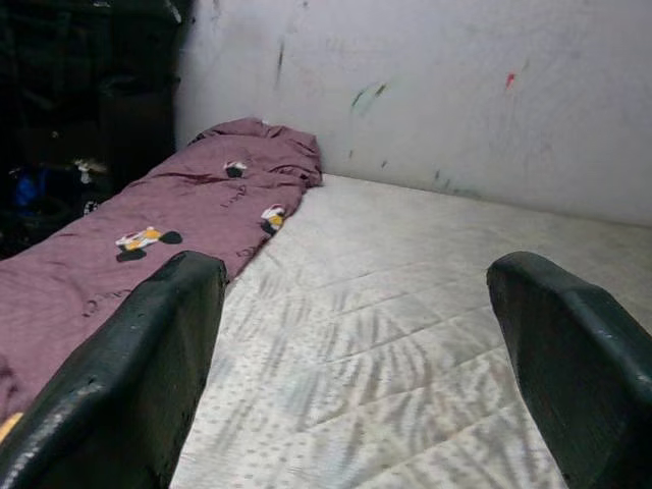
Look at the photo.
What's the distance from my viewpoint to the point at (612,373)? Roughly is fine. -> About 0.06 m from the camera.
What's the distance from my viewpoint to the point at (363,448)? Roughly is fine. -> About 0.51 m from the camera.
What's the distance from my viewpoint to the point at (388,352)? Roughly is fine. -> About 0.66 m from the camera.
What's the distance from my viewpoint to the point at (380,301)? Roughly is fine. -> About 0.79 m from the camera.
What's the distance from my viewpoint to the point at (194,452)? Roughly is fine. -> About 0.48 m from the camera.
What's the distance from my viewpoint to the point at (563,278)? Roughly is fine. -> About 0.08 m from the camera.
